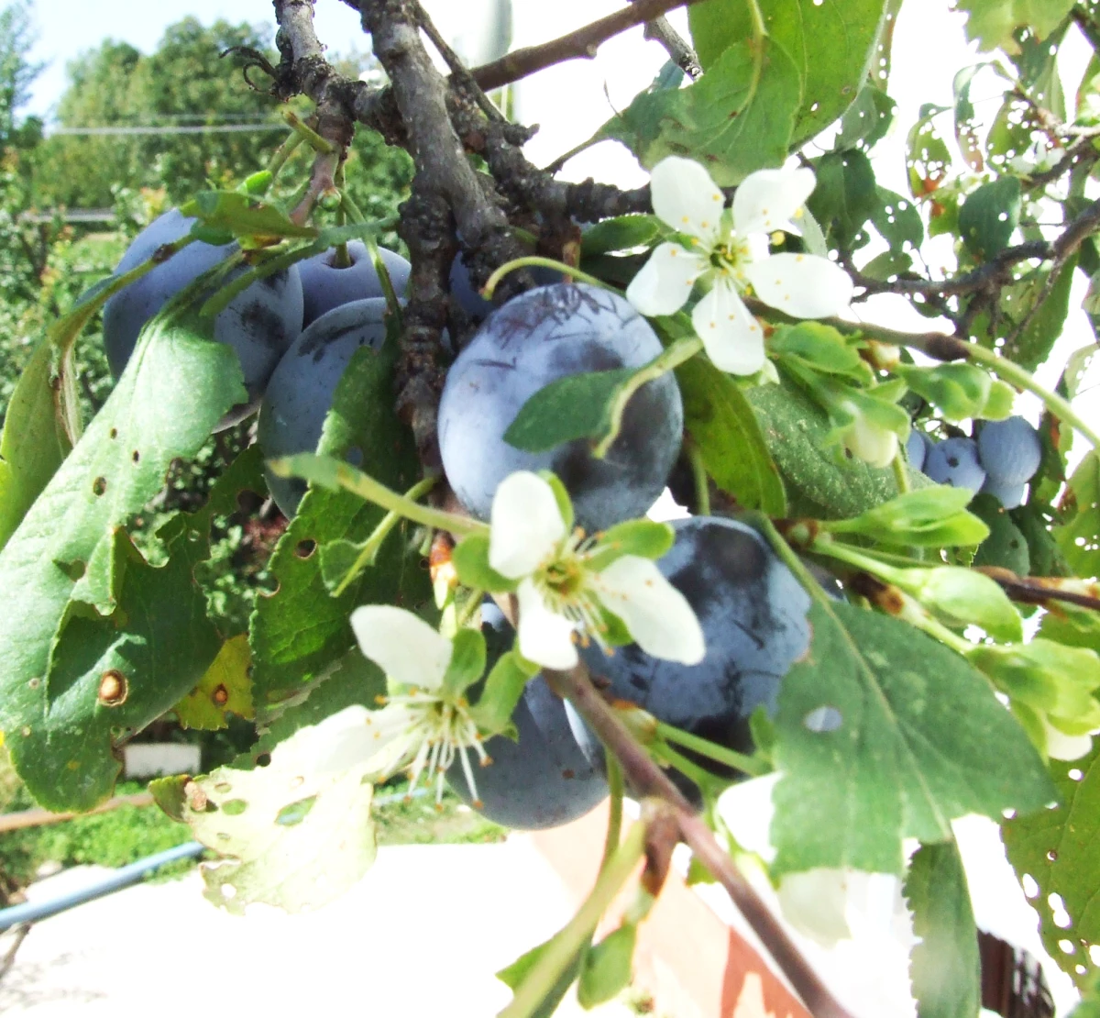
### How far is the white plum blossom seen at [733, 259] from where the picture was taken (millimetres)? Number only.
211

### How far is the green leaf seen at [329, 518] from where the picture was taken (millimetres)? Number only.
218

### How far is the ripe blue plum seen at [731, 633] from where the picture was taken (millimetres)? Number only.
192

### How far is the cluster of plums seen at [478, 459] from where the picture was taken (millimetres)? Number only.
196

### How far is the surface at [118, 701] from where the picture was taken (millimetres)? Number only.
237

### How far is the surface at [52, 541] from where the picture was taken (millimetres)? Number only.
242

